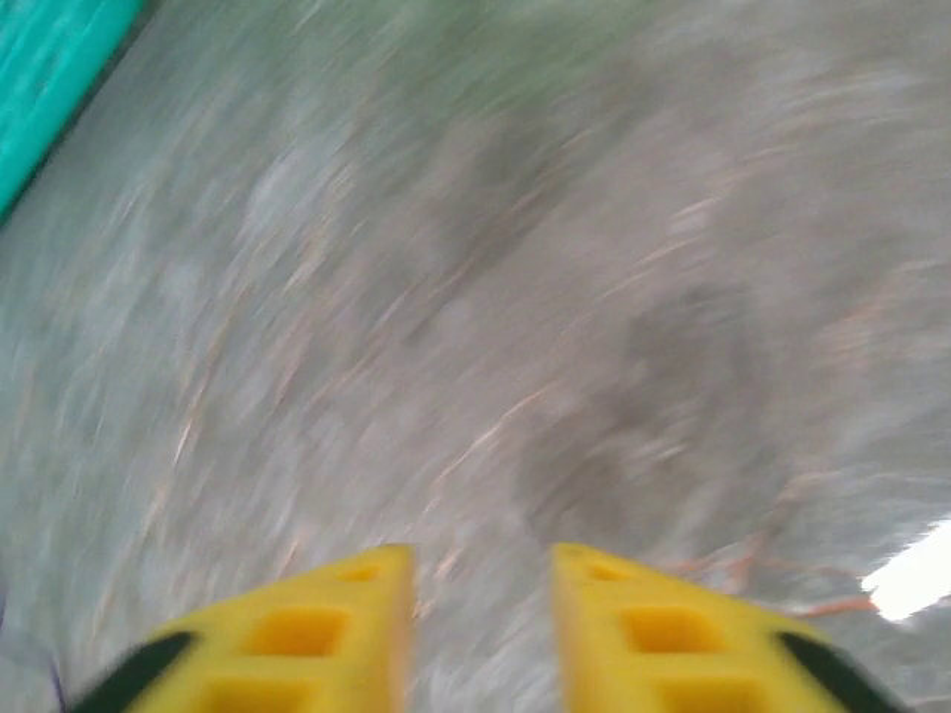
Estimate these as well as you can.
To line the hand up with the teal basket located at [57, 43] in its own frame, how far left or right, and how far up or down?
Left by 11.2 cm; up by 7.9 cm.

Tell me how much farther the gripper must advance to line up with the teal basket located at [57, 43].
About 10.3 cm.

